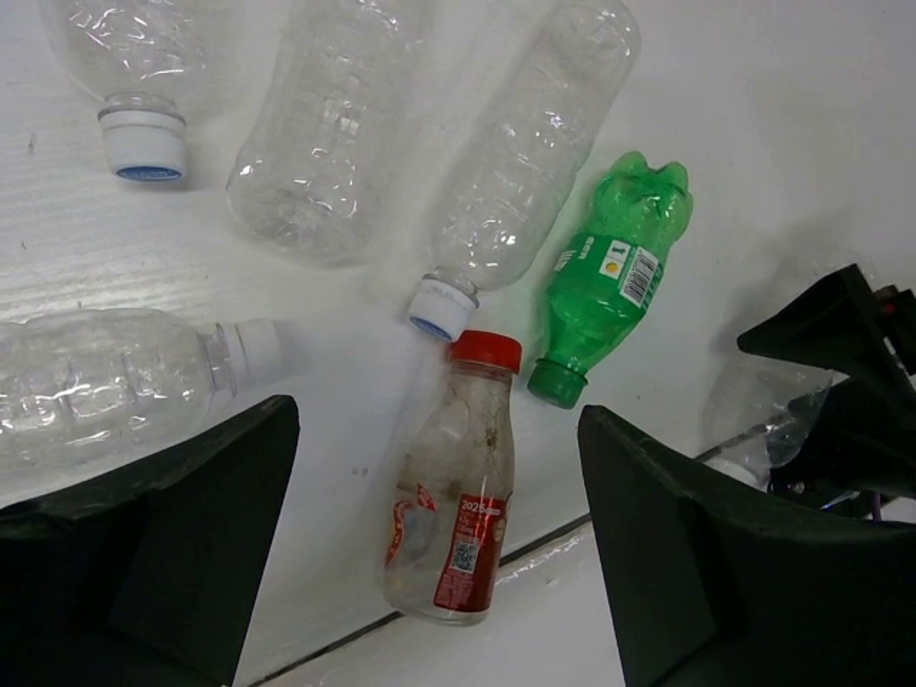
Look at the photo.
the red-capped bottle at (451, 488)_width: 59 mm
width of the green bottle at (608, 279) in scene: 57 mm
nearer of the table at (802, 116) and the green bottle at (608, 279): the green bottle
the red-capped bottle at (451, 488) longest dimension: 143 mm
